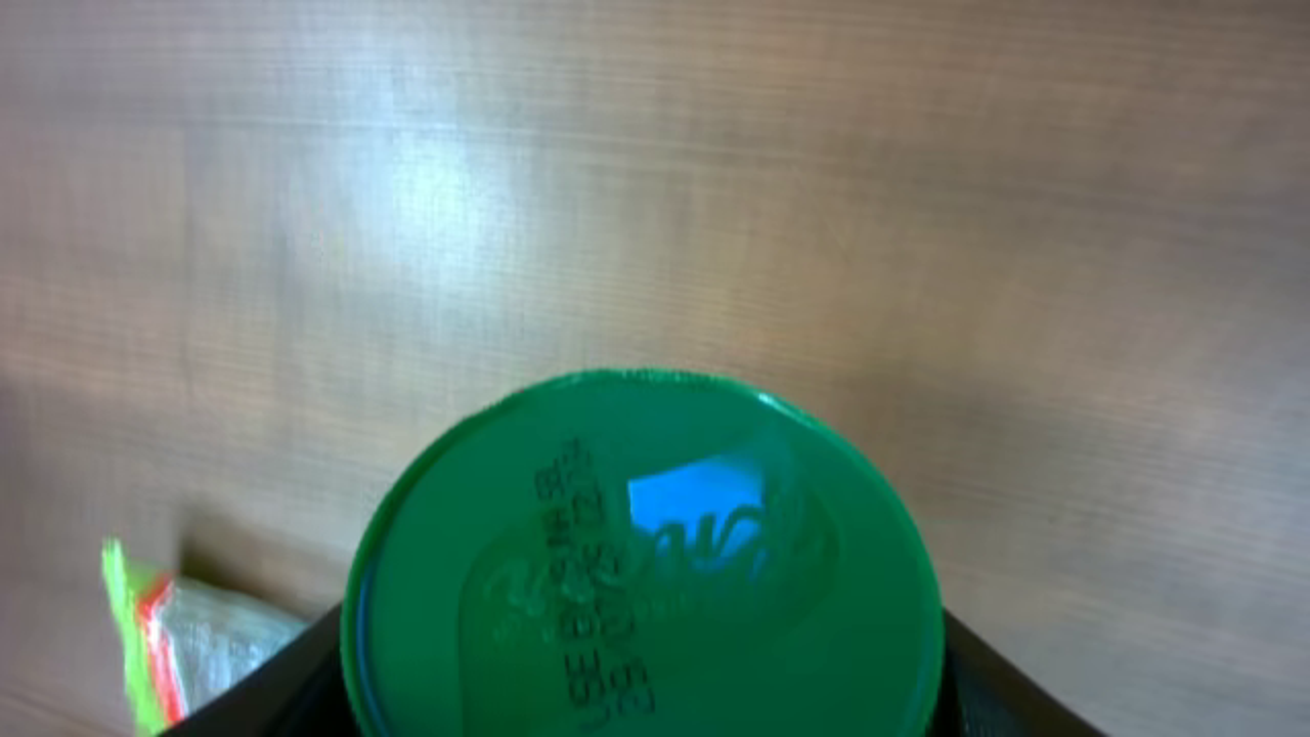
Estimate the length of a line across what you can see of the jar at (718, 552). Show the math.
Actual size ~ 5.7 cm
Edges: (359, 552), (926, 552)
Size in pixels = 926 - 359 = 567 px
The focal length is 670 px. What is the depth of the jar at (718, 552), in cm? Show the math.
Depth = focal length * actual size / size in pixels = 670 * 5.7 / 567 = 6.7 cm
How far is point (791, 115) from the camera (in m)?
0.180
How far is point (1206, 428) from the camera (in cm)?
16.6
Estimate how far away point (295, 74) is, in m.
0.213
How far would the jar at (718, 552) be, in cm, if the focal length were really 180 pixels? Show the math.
Depth = focal length * actual size / size in pixels = 180 * 5.7 / 567 = 1.8 cm
